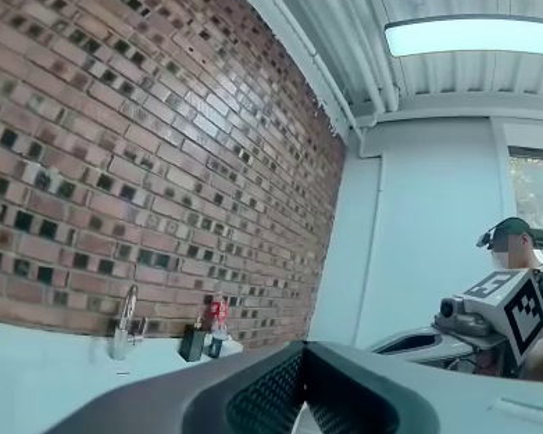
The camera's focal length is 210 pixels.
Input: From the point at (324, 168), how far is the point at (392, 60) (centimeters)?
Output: That's roughly 109.8 centimeters.
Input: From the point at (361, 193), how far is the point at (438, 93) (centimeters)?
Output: That's roughly 120.1 centimeters.
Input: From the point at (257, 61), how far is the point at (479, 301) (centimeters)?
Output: That's roughly 132.1 centimeters.
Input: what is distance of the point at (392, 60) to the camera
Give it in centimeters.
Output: That's 135.2 centimeters.
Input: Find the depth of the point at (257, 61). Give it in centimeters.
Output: I'd say 103.1 centimeters.
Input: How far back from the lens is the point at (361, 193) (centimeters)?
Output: Maybe 170.1 centimeters.
